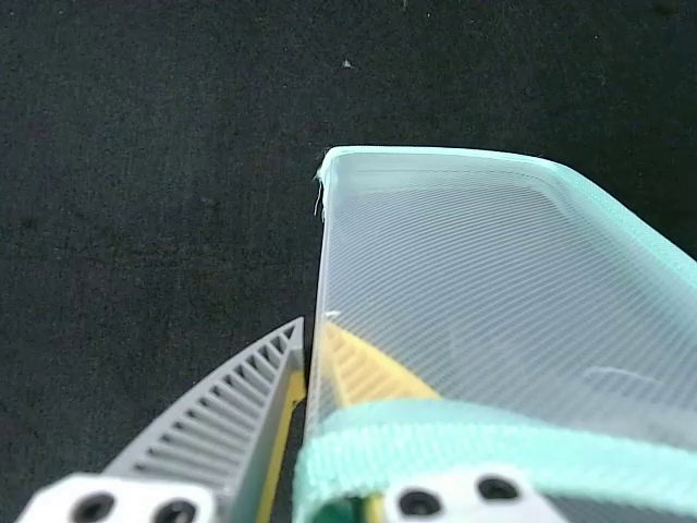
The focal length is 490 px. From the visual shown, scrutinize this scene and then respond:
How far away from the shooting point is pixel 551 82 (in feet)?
0.76

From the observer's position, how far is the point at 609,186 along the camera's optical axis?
0.23 meters

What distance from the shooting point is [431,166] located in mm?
231

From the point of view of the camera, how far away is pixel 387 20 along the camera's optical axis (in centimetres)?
23.1

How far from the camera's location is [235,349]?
228 millimetres

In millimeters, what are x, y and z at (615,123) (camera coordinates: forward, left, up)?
(231, -129, 61)

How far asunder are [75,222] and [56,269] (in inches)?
0.92

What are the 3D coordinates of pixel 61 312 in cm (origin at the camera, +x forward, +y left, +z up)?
(23.0, 12.7, -2.6)

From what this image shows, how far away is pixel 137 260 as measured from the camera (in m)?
0.23

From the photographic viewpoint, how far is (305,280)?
229mm

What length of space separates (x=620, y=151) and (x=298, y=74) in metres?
0.15

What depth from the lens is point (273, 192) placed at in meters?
0.23

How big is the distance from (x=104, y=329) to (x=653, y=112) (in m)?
0.27

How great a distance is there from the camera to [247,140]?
230 millimetres

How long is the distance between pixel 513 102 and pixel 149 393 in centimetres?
21.5

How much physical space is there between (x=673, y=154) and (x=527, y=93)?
7.4 cm

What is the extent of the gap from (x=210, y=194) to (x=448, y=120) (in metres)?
0.12

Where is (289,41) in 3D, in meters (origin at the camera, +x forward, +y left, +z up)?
(0.231, 0.022, 0.099)
